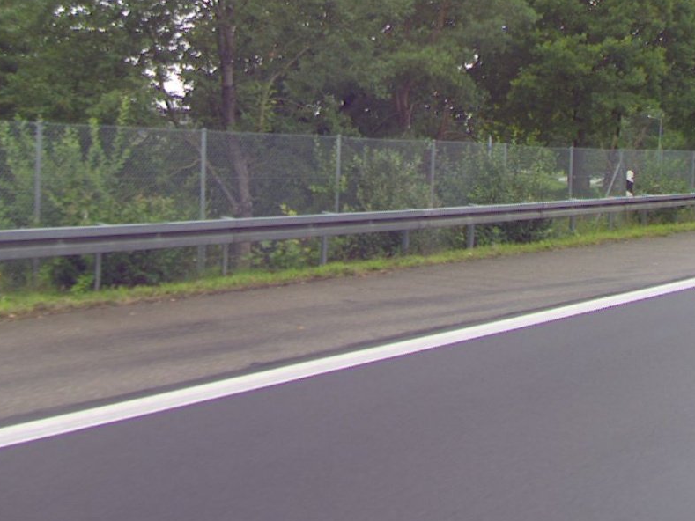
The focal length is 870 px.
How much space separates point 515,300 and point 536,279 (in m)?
2.17

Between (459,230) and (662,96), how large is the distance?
15765mm

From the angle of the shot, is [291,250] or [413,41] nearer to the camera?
[291,250]

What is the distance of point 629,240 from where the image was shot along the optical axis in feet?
60.8

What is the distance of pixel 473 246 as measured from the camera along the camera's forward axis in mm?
15497

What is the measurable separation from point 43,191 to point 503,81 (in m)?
21.0

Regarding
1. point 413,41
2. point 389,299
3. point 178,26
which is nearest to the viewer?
point 389,299

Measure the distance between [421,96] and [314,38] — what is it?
347 cm

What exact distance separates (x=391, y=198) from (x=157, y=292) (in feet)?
20.3

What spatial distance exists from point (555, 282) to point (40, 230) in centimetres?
638

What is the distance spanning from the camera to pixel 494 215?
622 inches

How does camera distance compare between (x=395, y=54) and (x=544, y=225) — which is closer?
(x=544, y=225)

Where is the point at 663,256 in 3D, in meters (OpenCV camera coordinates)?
(5.07, -0.12, 15.15)

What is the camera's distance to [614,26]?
29365 mm

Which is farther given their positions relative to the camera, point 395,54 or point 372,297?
point 395,54

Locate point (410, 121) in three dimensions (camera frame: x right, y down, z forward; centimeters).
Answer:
(157, -342, 2237)

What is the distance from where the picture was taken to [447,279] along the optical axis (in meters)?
11.8

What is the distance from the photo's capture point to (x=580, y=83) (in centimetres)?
2689

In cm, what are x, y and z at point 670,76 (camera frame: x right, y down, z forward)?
(1077, -605, 3070)

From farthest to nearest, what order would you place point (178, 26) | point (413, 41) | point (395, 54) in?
point (413, 41), point (395, 54), point (178, 26)

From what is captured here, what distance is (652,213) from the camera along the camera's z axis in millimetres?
22390

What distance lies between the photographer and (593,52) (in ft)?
86.5

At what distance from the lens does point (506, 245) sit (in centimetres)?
1558
